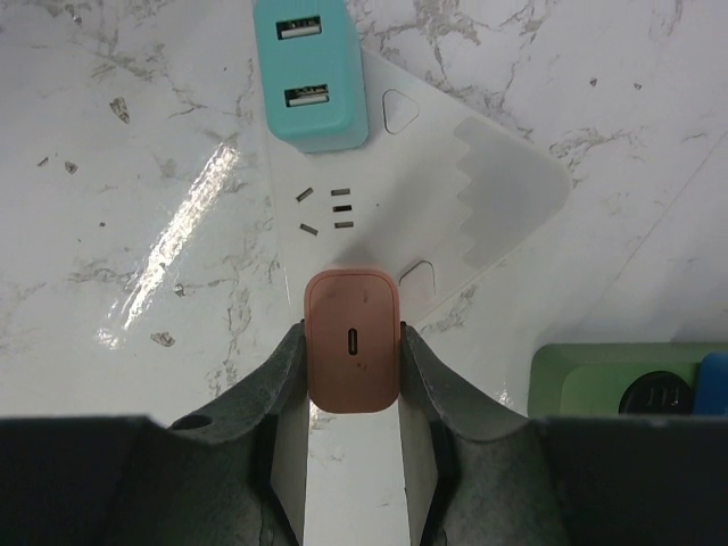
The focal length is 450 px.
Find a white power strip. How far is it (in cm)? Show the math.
Location: (455, 193)
Opposite edges: (284, 269), (478, 114)
Size in the image = √((478 - 284)² + (269 - 114)²) = 248 px
True size ≈ 11.5 cm
Depth = focal length × true size / size in the image = 450 × 11.5 / 248 = 20.9 cm
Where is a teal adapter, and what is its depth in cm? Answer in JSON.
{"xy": [309, 68], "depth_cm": 12.2}
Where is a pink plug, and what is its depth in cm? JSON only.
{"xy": [353, 341], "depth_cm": 12.8}
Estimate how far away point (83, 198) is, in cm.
19.6
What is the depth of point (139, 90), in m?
0.191
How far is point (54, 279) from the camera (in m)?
0.200
